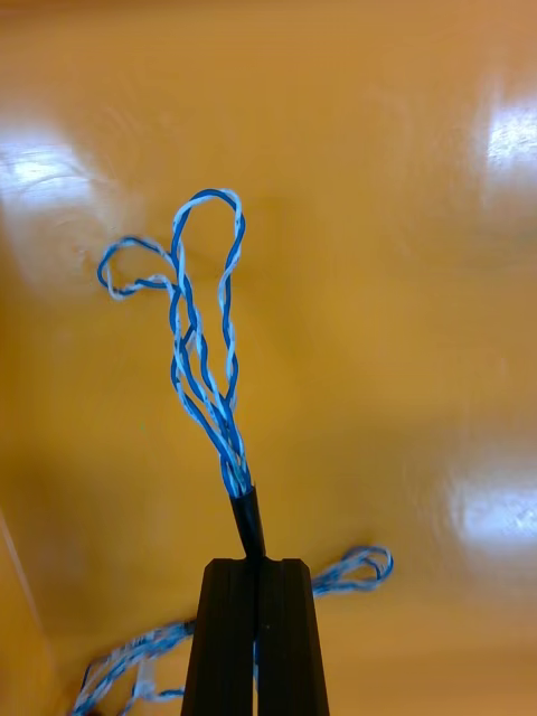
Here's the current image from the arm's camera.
what is distance of the spot at pixel (265, 210) to the camera
(in centimetres)

11.6

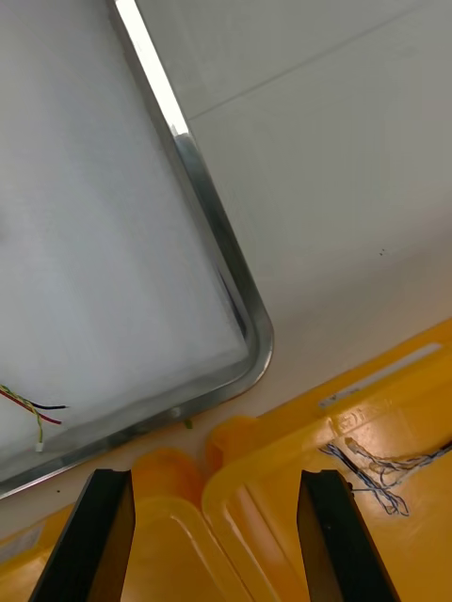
what is distance of the spot at pixel (130, 253) to the camera
(in centimetres)

25.0

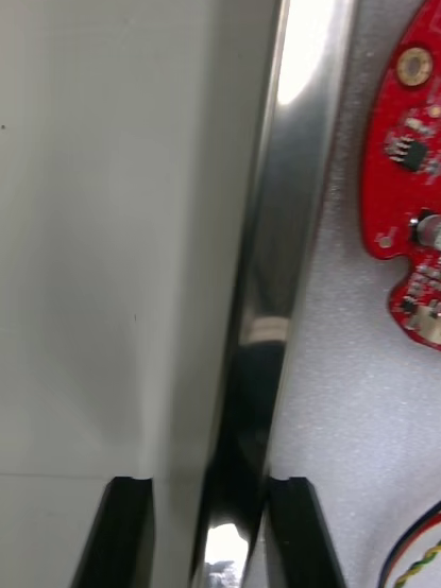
what is distance of the spot at pixel (437, 11) to the camera
(in centimetres)

7.9

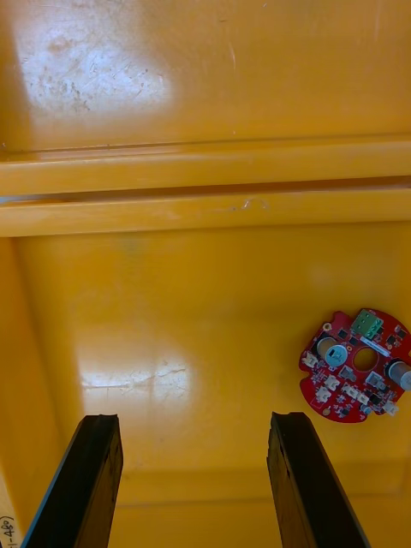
what is distance of the spot at pixel (271, 532) to the camera
(in centimetres)

28.9

